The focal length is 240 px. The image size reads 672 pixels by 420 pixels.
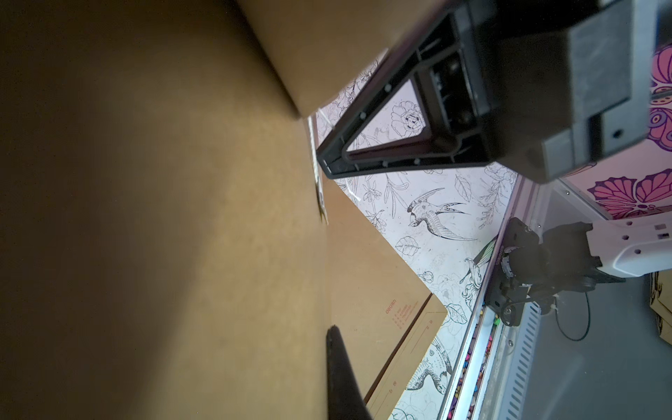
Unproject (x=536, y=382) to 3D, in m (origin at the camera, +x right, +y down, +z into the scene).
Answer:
(0.364, 0.284, 0.405)

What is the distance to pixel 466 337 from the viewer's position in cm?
40.0

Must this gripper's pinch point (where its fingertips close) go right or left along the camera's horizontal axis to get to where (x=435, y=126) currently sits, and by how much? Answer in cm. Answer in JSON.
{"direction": "right", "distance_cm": 5.6}

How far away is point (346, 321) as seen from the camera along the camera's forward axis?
14.08 inches

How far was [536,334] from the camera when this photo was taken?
43.4cm

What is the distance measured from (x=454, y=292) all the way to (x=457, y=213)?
149 mm

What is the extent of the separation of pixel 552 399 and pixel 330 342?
56.9 cm

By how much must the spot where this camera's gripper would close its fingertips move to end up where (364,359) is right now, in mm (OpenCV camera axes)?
(58, 161, 252)

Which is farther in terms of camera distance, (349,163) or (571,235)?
(571,235)

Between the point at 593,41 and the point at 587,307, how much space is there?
2.208 ft

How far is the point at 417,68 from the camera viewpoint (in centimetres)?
9.6

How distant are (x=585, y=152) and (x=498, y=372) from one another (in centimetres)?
46.2

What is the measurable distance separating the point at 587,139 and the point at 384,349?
1.178 ft

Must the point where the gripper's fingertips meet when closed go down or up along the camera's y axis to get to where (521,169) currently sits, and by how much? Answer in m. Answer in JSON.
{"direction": "up", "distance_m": 0.064}

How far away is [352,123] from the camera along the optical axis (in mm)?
116

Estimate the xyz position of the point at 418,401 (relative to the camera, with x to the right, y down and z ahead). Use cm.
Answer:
(14.0, 27.3, 35.1)

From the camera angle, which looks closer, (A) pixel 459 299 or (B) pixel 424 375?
(B) pixel 424 375

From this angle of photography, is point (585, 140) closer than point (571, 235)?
Yes

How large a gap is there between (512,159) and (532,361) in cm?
50.8

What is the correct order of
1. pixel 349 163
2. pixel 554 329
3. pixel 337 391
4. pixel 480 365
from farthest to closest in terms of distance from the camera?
pixel 554 329, pixel 480 365, pixel 349 163, pixel 337 391

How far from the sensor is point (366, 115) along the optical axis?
11.3cm

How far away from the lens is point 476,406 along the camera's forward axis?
367 millimetres

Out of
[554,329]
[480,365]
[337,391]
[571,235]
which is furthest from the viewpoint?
[554,329]

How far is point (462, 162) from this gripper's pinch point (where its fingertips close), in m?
0.097

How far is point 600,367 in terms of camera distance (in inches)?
17.61

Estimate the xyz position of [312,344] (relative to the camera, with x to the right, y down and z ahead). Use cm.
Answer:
(-0.3, 3.5, 6.4)

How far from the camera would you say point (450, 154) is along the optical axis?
0.111 m
